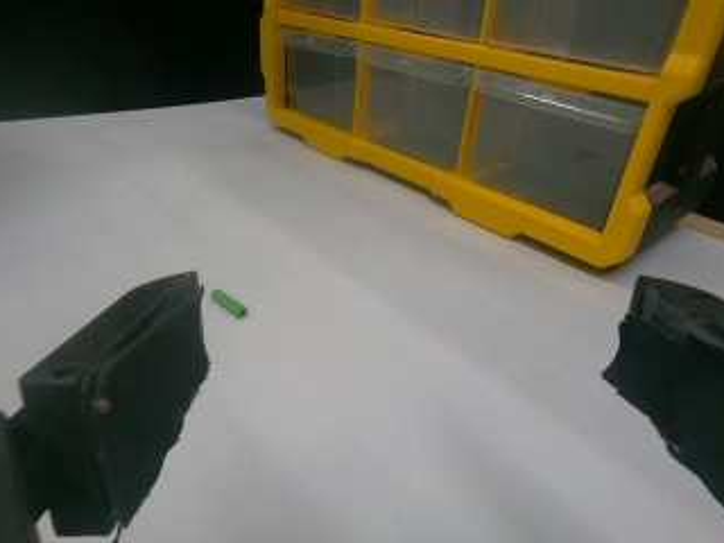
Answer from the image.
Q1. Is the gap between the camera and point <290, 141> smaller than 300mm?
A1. no

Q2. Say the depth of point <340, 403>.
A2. Around 210mm.

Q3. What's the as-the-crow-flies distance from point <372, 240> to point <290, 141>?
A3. ~224mm

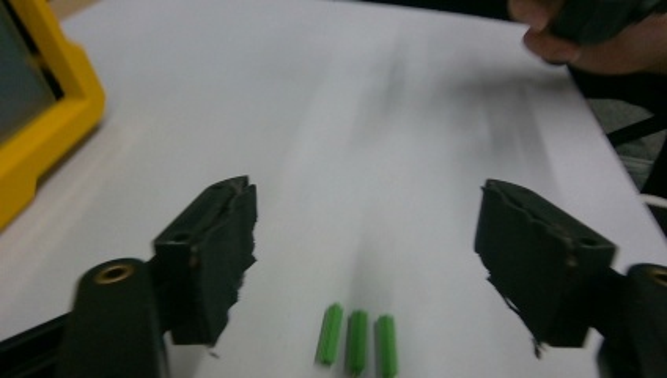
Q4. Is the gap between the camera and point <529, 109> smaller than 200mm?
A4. no

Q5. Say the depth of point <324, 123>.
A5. Around 247mm.

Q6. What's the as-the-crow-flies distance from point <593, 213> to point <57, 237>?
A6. ~297mm

